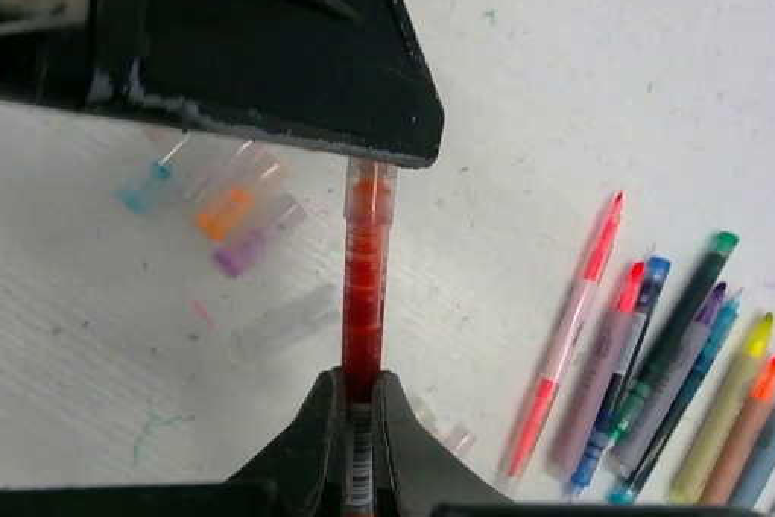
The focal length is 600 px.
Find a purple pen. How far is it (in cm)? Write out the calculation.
Pixel: (628, 450)
Endpoints: (614, 473), (722, 301)
Apparent size = √((722 − 614)² + (473 − 301)²) = 203 px
Physical size ≈ 9.6 cm
Distance from the camera = focal length × physical size / apparent size = 600 × 9.6 / 203 = 28.4 cm
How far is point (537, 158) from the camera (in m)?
0.27
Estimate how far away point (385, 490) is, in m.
0.08
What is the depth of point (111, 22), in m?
0.06
